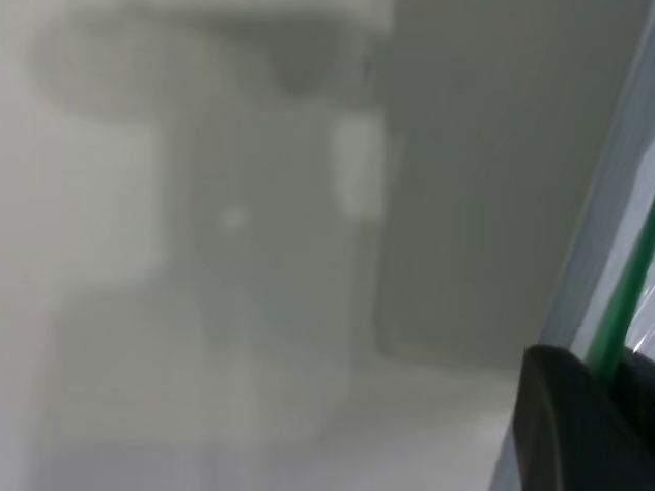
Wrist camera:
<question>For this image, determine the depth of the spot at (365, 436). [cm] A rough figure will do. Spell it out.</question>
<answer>Twenty-three centimetres.</answer>
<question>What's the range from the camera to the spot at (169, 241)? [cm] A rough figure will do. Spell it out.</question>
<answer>Nineteen centimetres.</answer>
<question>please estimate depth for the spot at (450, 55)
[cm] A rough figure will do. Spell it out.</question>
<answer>Nineteen centimetres.</answer>
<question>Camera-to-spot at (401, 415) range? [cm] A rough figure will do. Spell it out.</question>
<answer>Twenty-three centimetres.</answer>
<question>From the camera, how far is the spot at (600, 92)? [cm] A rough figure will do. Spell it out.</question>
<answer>Twenty centimetres.</answer>
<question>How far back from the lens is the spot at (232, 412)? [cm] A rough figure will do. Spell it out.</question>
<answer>Twenty-one centimetres.</answer>
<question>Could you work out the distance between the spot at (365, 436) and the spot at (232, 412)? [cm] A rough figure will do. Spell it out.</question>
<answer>Five centimetres.</answer>
